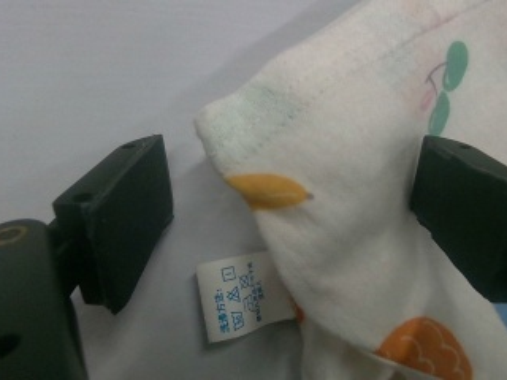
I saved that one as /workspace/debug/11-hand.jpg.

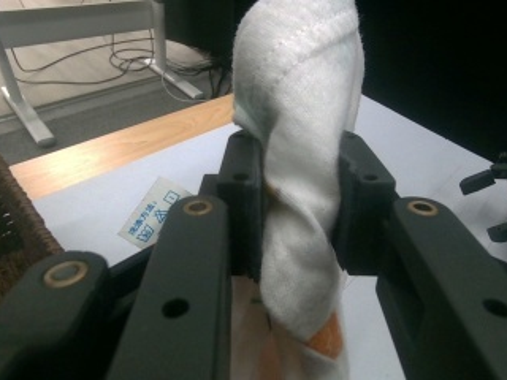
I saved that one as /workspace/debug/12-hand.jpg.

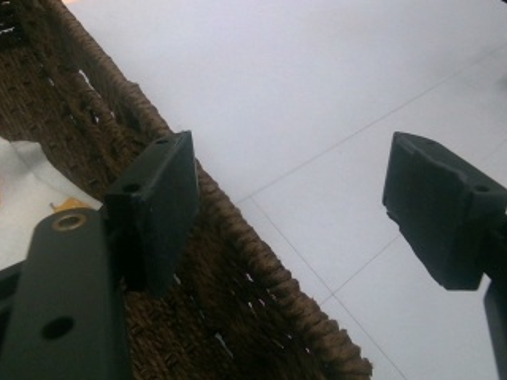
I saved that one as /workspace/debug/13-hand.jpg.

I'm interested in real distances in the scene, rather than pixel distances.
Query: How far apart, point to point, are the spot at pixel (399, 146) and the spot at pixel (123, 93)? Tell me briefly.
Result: About 115 mm.
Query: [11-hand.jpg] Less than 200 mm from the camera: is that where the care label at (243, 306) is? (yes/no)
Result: Yes
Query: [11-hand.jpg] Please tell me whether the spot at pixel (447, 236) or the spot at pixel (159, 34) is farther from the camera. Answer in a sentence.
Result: The spot at pixel (159, 34) lies farther out.
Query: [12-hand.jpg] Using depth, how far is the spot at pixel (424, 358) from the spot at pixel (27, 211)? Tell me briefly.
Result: About 249 mm apart.
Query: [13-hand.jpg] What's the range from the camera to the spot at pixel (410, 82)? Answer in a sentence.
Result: It's roughly 365 mm from the lens.
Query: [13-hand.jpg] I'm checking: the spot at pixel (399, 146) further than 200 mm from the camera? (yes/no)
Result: No
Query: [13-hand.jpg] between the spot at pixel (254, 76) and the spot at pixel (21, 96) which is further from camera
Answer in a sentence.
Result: The more distant is the spot at pixel (254, 76).
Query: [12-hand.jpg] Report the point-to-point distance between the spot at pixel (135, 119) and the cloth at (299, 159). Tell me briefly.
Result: Close to 1811 mm.
